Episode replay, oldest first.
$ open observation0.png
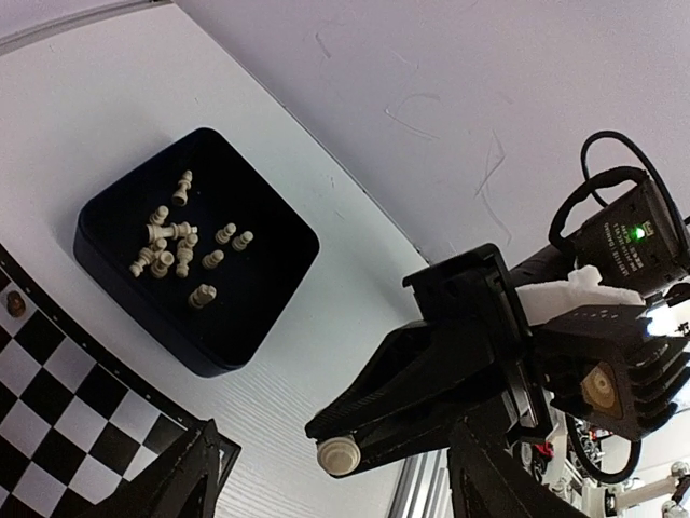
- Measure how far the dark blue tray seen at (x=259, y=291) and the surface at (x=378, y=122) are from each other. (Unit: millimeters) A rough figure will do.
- 336 mm
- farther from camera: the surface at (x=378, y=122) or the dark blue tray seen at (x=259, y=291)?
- the surface at (x=378, y=122)
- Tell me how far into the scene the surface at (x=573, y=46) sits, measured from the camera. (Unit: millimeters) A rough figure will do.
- 379 mm
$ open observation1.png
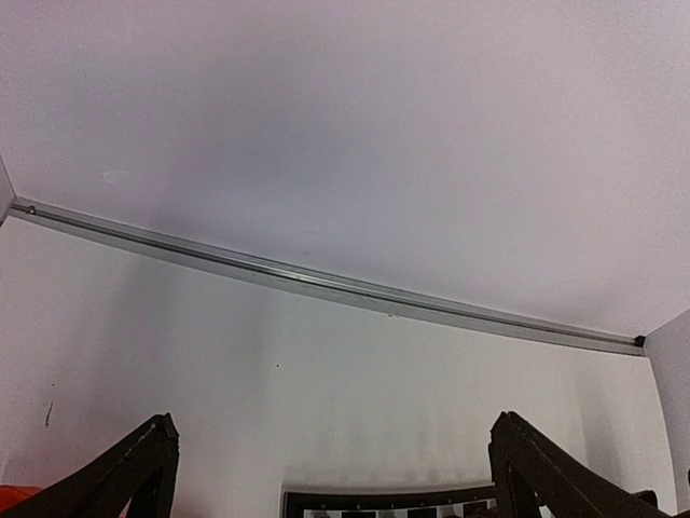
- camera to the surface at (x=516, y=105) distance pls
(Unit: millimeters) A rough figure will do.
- 252 mm
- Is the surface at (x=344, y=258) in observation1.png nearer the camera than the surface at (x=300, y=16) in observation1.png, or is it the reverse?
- the surface at (x=300, y=16) in observation1.png
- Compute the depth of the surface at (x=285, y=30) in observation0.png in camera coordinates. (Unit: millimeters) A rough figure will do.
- 500 mm
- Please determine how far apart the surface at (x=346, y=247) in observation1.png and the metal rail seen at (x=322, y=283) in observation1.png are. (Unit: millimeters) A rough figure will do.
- 54 mm
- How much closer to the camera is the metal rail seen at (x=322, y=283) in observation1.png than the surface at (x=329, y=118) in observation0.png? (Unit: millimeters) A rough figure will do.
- 146 mm
